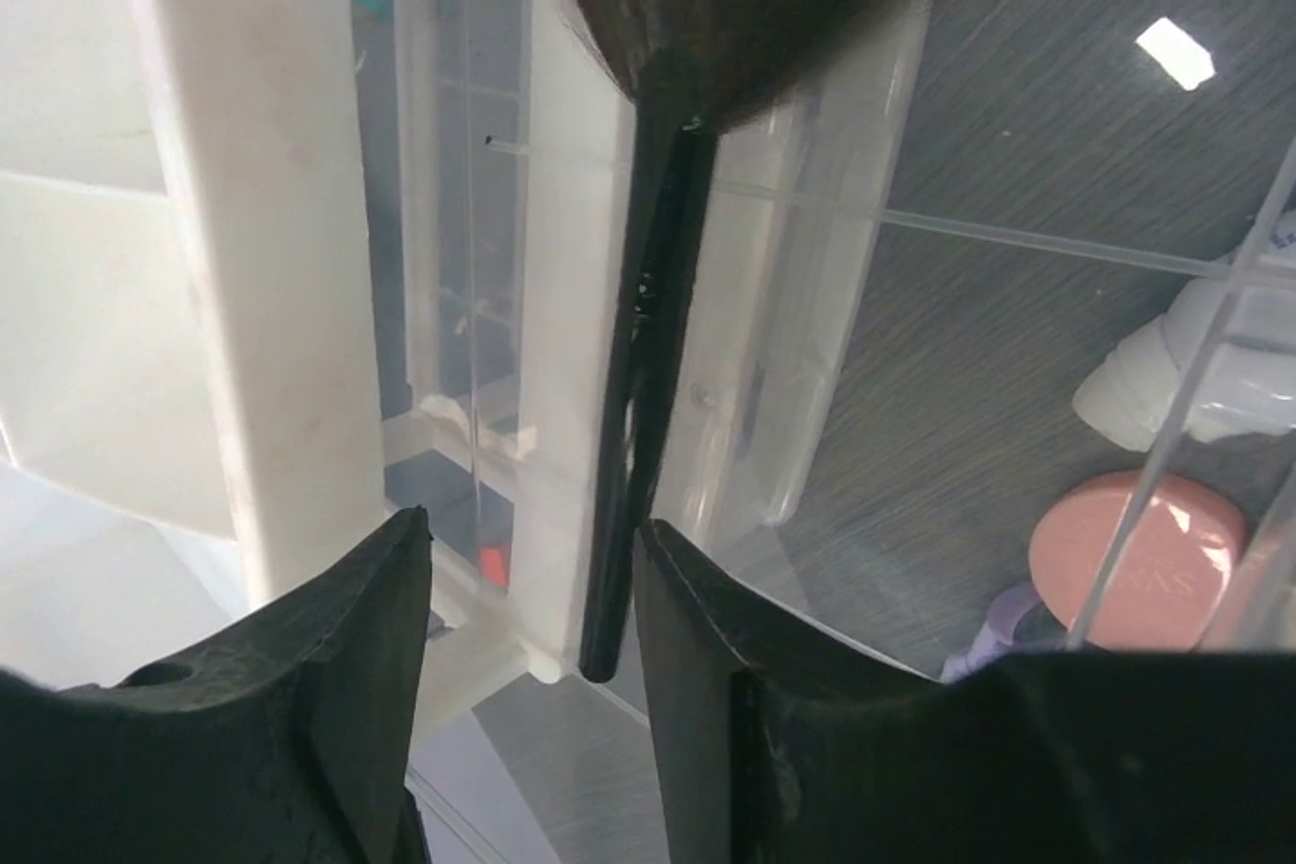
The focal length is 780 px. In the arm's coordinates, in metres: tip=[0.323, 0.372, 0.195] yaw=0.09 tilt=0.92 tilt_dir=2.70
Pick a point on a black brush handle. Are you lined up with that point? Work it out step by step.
Black brush handle: at (675, 143)
Going straight down, the gripper lands at: (657, 476)
Offset right in the image ~ 0.003 m
Offset up in the image ~ 0.069 m
Image right, in the arm's axes = (cos(yaw), sin(yaw)) = (cos(0.09), sin(0.09)) = (0.996, 0.090)
Image up, in the arm's axes = (-sin(yaw), cos(yaw)) = (-0.090, 0.996)
Move = offset right * image right + offset up * image up = 0.003 * (0.996, 0.090) + 0.069 * (-0.090, 0.996) = (-0.003, 0.069) m
New position = tip + move = (0.323, 0.372) + (-0.003, 0.069) = (0.320, 0.441) m
Distance to move = sqrt((-0.003)**2 + 0.069**2) = 0.069 m
Lined up (within 0.02 m)? 0.069 >= 0.02, so no
